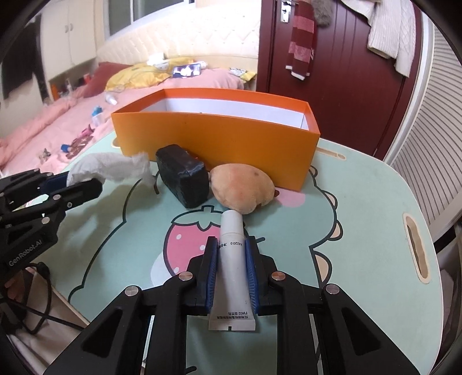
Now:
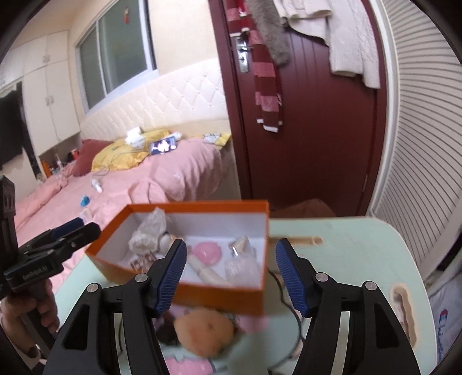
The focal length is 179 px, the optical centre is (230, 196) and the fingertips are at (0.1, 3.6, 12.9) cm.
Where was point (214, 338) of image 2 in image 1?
[258, 185]
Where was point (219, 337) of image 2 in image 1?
[262, 187]
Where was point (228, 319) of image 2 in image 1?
[269, 179]
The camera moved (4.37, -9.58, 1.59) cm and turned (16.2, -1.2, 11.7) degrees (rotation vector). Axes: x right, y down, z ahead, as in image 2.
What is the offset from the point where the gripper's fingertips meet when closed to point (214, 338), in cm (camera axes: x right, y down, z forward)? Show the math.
Match in image 1: (258, 185)
Lens distortion: too large to triangulate
Depth ≈ 12.1 cm
Right of the camera ≈ -1.4 cm
Down from the camera ≈ 12.6 cm
Offset = (right, down, depth) - fingertips = (-1.4, 12.6, 12.1) - (0.1, 3.6, 12.9) = (-1.5, 9.0, -0.8) cm
Between the fingers? no
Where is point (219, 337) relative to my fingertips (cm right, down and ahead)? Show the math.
Match in image 1: (262, 187)
Lens distortion: too large to triangulate
Depth ≈ 12.3 cm
Right of the camera ≈ -1.1 cm
Down from the camera ≈ 12.7 cm
Offset = (right, down, depth) - fingertips = (-1.1, 12.7, 12.3) - (0.1, 3.6, 12.9) = (-1.2, 9.1, -0.6) cm
Between the fingers? no
